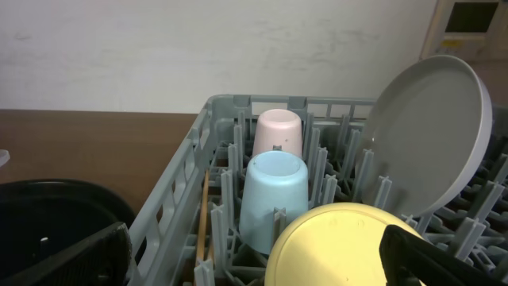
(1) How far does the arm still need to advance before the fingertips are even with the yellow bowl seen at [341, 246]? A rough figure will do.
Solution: Estimated 0.06 m.
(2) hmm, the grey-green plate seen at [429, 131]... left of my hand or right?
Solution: From what I can see, right.
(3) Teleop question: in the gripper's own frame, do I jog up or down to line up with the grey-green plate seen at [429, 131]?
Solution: Move the gripper down.
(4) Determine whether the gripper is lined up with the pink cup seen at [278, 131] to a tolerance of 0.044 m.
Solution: No
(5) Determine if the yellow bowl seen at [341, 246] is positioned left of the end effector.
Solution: No
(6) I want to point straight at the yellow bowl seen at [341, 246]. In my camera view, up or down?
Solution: Needs to go down.
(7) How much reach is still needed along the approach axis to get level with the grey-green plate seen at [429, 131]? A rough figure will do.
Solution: About 0.19 m along the axis.
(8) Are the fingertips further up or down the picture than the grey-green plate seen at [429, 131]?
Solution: In the picture, the fingertips appear further down.
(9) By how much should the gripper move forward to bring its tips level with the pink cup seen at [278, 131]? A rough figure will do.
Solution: The pink cup seen at [278, 131]: 0.24 m.
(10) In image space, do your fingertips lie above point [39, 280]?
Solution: Yes.
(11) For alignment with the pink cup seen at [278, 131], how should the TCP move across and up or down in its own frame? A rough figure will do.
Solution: Move 0.03 m to the right and 0.05 m down.
